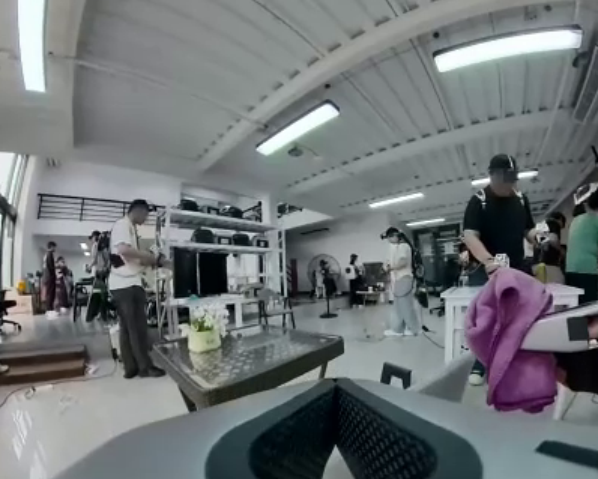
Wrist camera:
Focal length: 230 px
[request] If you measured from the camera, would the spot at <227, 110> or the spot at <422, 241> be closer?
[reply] The spot at <227, 110> sits closer.
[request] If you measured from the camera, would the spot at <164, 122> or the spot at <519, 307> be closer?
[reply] The spot at <519, 307> sits closer.
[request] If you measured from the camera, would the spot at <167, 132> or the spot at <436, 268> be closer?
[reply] The spot at <167, 132> sits closer.
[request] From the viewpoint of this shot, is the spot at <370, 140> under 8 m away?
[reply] Yes
